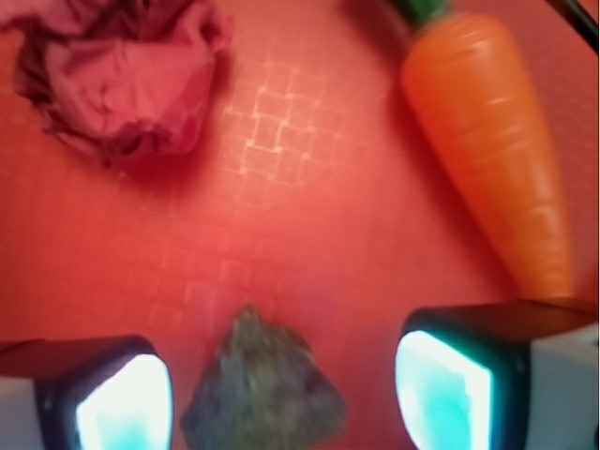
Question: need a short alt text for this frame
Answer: Gripper over a rough grey-brown lump on a red surface, with a carrot and a crumpled reddish piece nearby.

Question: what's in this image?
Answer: A wrist-camera view of a red textured surface with an orange carrot, a crumpled reddish-pink piece of material and a rough grey-brown lump between two gripper fingers with glowing tips.

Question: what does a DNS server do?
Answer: It translates domain names into IP addresses so computers can find each other on a network.

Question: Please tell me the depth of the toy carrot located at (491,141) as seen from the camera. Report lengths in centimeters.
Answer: Approximately 7.1 centimetres.

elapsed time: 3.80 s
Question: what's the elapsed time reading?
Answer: The elapsed time is 3.80 s.

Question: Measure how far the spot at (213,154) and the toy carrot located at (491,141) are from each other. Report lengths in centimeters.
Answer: Approximately 7.0 centimetres.

